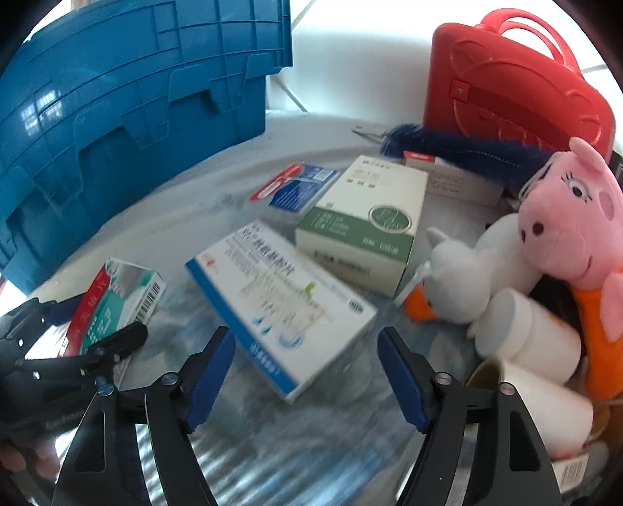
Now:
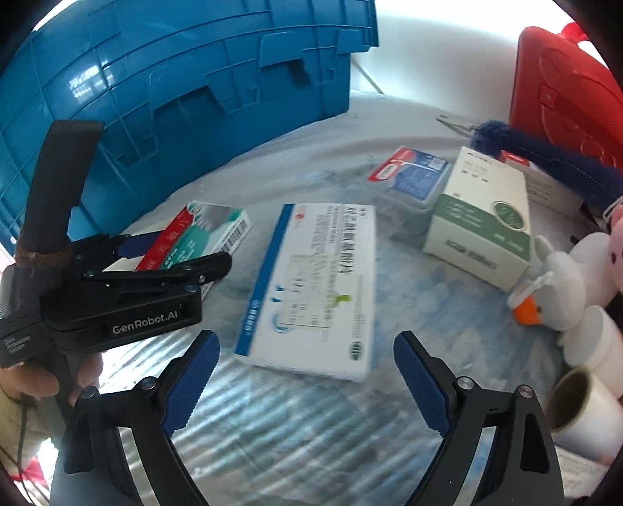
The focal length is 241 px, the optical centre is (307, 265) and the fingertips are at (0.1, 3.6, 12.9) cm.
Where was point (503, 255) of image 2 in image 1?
[373, 260]
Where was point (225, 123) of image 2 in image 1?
[142, 157]
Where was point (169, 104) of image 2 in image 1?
[93, 144]
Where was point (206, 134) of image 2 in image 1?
[127, 168]
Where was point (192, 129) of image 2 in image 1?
[114, 165]
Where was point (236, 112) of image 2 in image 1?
[148, 147]
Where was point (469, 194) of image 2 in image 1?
[344, 202]
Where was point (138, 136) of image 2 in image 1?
[67, 175]
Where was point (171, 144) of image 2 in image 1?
[97, 181]
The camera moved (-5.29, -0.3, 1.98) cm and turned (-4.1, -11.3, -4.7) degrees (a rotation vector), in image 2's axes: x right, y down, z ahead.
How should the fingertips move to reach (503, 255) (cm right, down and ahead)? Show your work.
In image 1: (373, 260)
Lens distortion: too large to triangulate
Estimated depth ≈ 11.1 cm
Right of the camera ≈ 12.0 cm
Down from the camera ≈ -0.6 cm
Offset = (right, down, depth) − fingertips = (12.0, -0.6, 11.1) − (0.1, 3.6, 12.9) = (11.9, -4.2, -1.8) cm
Is that point where the fingertips would close? no
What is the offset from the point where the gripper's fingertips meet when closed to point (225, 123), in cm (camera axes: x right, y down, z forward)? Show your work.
In image 1: (142, 157)
Lens distortion: too large to triangulate
Estimated depth ≈ 24.2 cm
Right of the camera ≈ -9.9 cm
Down from the camera ≈ -17.1 cm
Offset = (right, down, depth) − fingertips = (-9.9, -17.1, 24.2) − (0.1, 3.6, 12.9) = (-10.0, -20.7, 11.3) cm
Is that point where the fingertips would close? no
